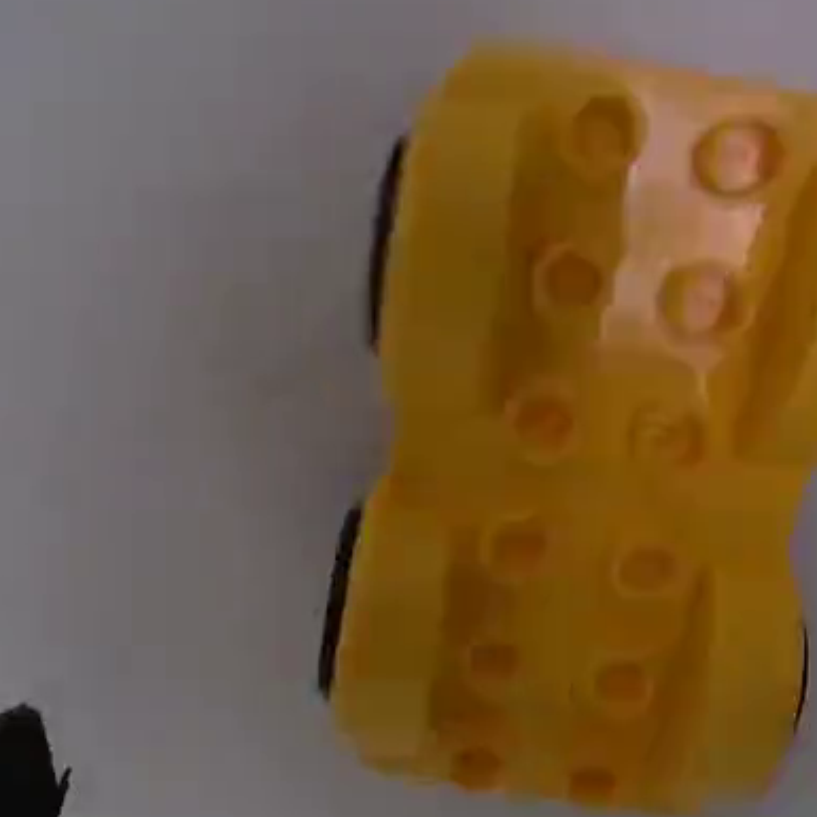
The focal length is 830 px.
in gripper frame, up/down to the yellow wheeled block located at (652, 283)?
up 1.9 in
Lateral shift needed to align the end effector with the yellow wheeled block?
right 0.8 in
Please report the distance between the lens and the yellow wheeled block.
~3.6 in
